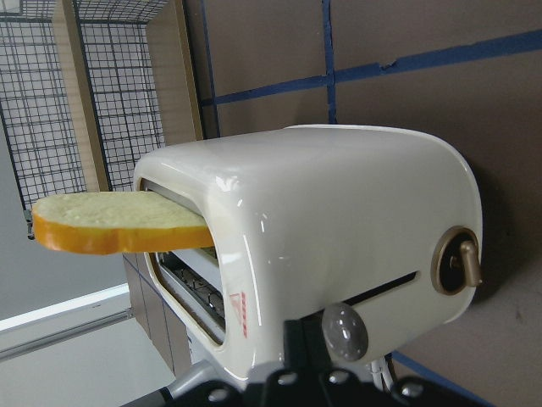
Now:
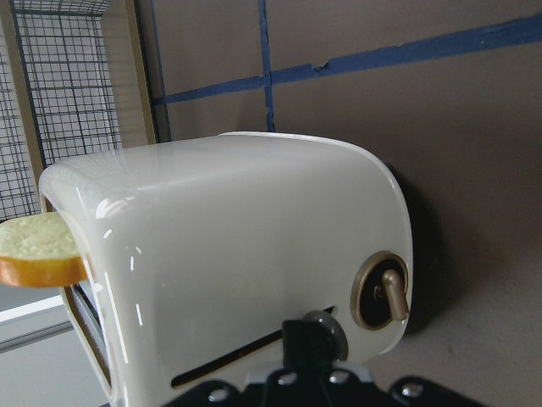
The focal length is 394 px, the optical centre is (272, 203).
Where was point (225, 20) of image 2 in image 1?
[286, 25]
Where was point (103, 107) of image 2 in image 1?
[148, 109]
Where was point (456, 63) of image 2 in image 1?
[525, 58]
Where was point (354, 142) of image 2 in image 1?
[424, 130]
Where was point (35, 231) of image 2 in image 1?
[153, 210]
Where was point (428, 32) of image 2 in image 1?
[498, 32]
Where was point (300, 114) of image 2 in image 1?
[364, 109]
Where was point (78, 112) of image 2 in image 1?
[125, 114]
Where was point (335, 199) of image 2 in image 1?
[420, 178]
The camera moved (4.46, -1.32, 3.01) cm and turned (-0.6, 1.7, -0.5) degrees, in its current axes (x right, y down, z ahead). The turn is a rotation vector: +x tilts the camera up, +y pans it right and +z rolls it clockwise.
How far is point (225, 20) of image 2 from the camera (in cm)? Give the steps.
In image 1: (286, 25)
Lens distortion: small
Corrected for the turn = (286, 25) rotated by (0.6, -1.7, 0.5) degrees = (276, 20)
Parallax in x = 276 − 225 = 51 px
Pixels from centre = 276 − 272 = 4 px
Depth = (focal length × move right − pixels from centre × move ahead) ÷ parallax = (394 × 4.46 − 4 × 3.01) ÷ 51 = (1757.24 − 12.04) ÷ 51 = 1745.2 ÷ 51 = 34.2 cm
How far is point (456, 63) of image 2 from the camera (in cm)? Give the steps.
In image 1: (525, 58)
Lens distortion: small
Corrected for the turn = (525, 58) rotated by (0.6, -1.7, 0.5) degrees = (511, 58)
Parallax in x = 511 − 456 = 55 px
Pixels from centre = 511 − 272 = 239 px
Depth = (focal length × move right − pixels from centre × move ahead) ÷ parallax = (394 × 4.46 − 239 × 3.01) ÷ 55 = (1757.24 − 719.39) ÷ 55 = 1037.85 ÷ 55 = 18.9 cm
